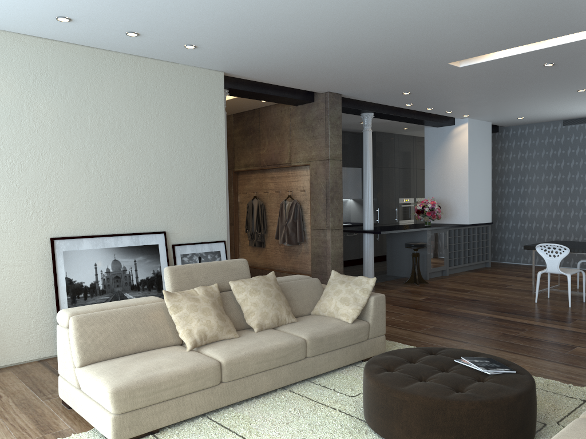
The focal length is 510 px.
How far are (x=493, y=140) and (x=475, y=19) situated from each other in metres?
7.52

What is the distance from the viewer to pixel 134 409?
303 centimetres

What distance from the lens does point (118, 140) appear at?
17.0ft

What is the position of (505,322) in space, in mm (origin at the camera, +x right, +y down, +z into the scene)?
(2469, 1196, 5910)

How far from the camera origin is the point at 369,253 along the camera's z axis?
8557 millimetres

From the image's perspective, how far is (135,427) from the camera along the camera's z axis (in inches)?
120

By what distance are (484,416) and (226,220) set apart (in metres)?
3.97

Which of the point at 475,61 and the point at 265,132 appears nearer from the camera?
the point at 475,61

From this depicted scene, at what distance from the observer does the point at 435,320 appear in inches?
238

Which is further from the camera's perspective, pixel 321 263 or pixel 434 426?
pixel 321 263

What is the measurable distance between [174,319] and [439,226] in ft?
21.6

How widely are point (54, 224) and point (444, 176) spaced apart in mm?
7658

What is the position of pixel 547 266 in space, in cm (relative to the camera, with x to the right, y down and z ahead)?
(343, 64, 683)

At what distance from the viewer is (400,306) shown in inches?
269

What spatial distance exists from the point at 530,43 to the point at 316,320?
3.49 meters

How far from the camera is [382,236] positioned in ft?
38.4

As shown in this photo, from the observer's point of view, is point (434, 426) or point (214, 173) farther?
point (214, 173)

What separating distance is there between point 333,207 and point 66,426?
478 centimetres

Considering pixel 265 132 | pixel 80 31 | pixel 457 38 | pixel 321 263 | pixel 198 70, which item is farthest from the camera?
pixel 265 132

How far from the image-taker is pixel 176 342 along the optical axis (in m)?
3.79

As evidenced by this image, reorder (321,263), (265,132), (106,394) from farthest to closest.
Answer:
1. (265,132)
2. (321,263)
3. (106,394)

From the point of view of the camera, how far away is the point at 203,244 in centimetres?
587

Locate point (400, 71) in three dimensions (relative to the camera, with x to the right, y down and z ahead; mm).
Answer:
(1308, -1794, 6155)
